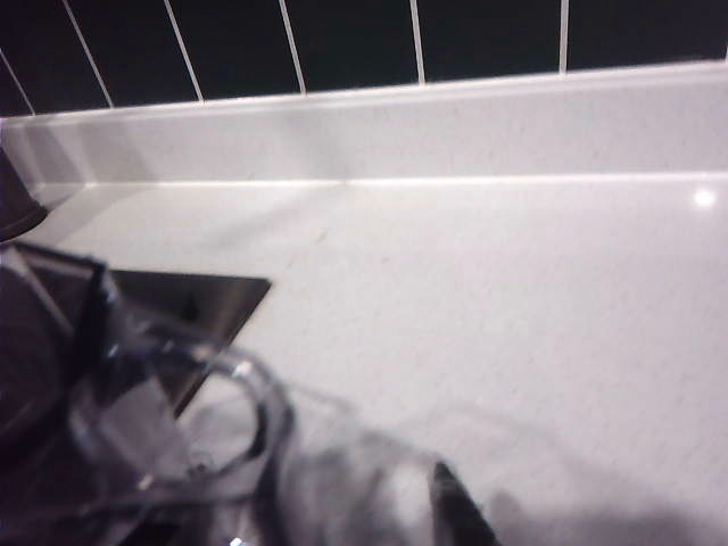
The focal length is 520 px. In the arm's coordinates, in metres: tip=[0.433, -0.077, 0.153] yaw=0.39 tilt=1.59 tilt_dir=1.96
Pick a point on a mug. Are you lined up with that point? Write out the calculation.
Mug: pixel (171, 422)
Going straight down, the gripper lands: below the picture
Gap right in the picture ~ -0.076 m
Gap up in the picture ~ 0.075 m
Picture right, in the arm's axes = (cos(yaw), sin(yaw)) = (cos(0.39), sin(0.39)) = (0.925, 0.380)
Picture up, in the arm's axes = (-sin(yaw), cos(yaw)) = (-0.380, 0.925)
Move = gap right * picture right + gap up * picture up = -0.076 * (0.925, 0.380) + 0.075 * (-0.380, 0.925) = (-0.099, 0.040) m
Target = tip + move = (0.433, -0.077) + (-0.099, 0.040) = (0.334, -0.037) m
Distance to move = sqrt((-0.099)**2 + 0.040**2) = 0.107 m
Lined up (within 0.02 m)? 0.107 >= 0.02, so no
